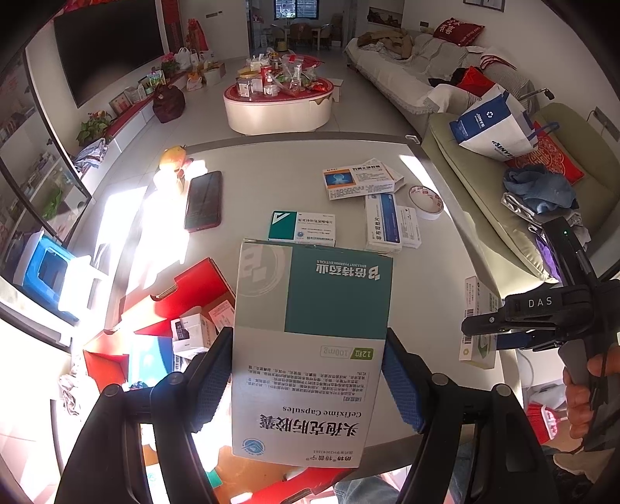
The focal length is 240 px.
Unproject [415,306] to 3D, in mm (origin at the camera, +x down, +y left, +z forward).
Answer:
(55, -146, 288)

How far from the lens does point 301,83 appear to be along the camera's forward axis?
3.768 ft

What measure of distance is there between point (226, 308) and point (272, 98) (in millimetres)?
1338

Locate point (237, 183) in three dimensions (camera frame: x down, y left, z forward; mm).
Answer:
(-166, 141, 449)

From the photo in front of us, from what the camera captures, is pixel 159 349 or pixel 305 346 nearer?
pixel 305 346

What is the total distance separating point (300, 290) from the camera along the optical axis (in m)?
0.10

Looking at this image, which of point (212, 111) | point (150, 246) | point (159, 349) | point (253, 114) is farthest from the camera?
point (212, 111)

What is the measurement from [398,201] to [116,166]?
7.136ft

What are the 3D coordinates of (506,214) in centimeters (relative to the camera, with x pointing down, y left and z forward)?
(-17.3, -68.9, 58.1)

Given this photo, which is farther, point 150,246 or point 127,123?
point 127,123

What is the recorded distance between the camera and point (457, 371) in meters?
0.24

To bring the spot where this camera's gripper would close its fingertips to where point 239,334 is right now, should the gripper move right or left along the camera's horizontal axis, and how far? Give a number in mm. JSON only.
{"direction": "left", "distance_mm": 28}

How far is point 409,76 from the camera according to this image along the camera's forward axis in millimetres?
1259

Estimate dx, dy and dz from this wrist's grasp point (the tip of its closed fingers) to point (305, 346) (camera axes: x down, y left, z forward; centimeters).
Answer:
(-0.1, 0.0, -3.7)

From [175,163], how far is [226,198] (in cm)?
17.1

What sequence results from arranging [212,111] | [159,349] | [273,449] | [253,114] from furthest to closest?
[212,111], [253,114], [159,349], [273,449]

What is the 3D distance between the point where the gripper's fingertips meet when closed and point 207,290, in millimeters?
189

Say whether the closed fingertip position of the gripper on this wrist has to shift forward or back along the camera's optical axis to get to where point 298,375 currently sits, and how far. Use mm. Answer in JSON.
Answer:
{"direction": "back", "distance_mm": 39}

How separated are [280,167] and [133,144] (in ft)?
7.01

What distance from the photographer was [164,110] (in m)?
1.67

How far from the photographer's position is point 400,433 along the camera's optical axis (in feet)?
0.68

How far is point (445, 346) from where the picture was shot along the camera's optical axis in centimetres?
25.5

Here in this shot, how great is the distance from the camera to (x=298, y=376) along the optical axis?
0.09 metres

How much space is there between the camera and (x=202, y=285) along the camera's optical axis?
263 millimetres

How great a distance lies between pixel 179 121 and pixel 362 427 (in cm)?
248.9

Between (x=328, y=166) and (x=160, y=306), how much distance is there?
1.360 feet
